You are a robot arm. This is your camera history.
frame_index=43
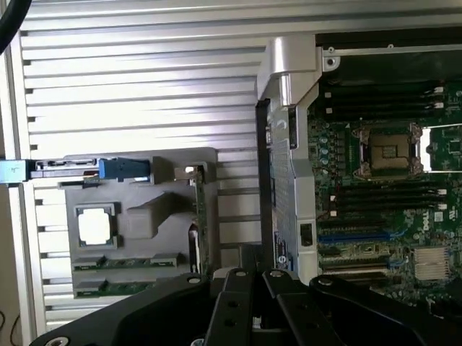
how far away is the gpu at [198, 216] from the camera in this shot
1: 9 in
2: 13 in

2

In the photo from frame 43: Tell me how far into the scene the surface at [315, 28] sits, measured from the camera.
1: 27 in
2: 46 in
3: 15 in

3

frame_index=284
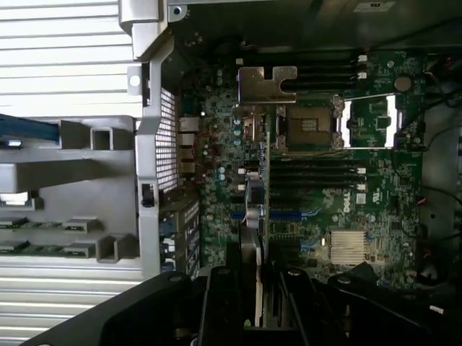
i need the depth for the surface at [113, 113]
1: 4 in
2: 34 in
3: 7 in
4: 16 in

4

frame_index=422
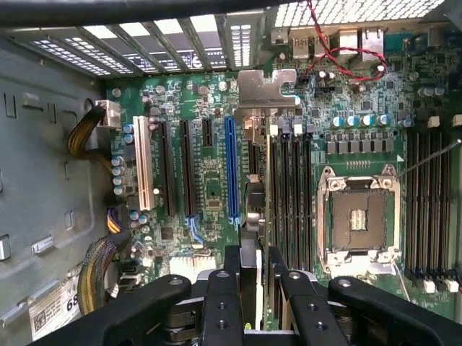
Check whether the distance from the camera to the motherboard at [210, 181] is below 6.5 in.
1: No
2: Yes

1

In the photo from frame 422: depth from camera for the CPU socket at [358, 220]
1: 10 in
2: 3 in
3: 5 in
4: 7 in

1

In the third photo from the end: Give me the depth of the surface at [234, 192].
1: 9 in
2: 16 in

2

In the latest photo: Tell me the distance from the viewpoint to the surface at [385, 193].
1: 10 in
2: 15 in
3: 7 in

1

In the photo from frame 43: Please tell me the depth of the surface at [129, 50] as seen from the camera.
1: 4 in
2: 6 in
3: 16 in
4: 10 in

3

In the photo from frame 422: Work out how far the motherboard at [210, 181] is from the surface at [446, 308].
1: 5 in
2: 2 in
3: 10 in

3

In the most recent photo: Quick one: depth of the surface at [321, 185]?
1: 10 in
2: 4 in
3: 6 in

1

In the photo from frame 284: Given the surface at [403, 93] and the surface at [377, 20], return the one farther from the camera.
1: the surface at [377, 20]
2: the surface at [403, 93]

2

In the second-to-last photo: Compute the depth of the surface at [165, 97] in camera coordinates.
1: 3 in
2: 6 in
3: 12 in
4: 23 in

3

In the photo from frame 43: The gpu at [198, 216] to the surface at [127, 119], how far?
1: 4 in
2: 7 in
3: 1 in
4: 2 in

2

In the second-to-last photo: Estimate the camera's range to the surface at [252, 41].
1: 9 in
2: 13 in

2

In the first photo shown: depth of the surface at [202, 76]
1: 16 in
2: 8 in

1

